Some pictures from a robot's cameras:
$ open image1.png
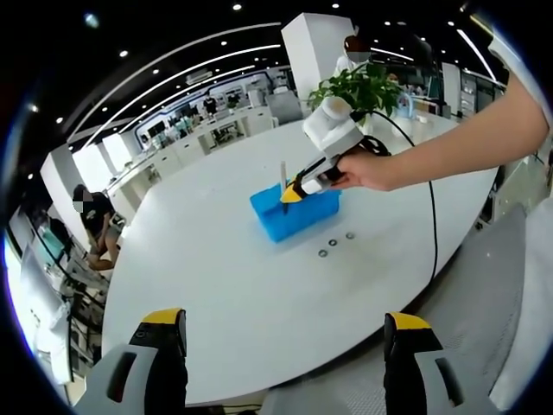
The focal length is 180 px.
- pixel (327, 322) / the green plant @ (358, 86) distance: 72.9 cm
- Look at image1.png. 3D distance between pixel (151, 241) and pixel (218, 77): 565.0 cm
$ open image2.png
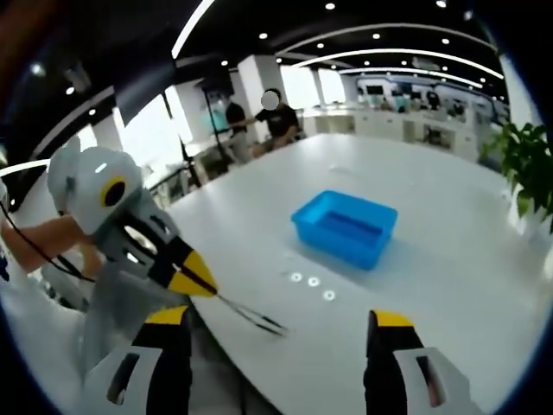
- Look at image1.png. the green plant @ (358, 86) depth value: 49.7 cm
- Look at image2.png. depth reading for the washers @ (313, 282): 27.7 cm
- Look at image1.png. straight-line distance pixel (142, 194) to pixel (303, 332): 362.2 cm
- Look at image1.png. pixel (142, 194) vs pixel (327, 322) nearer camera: pixel (327, 322)
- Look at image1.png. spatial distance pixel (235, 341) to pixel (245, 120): 293.7 cm
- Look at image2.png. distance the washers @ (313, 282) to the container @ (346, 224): 15.1 cm
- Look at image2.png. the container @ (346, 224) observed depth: 36.5 cm
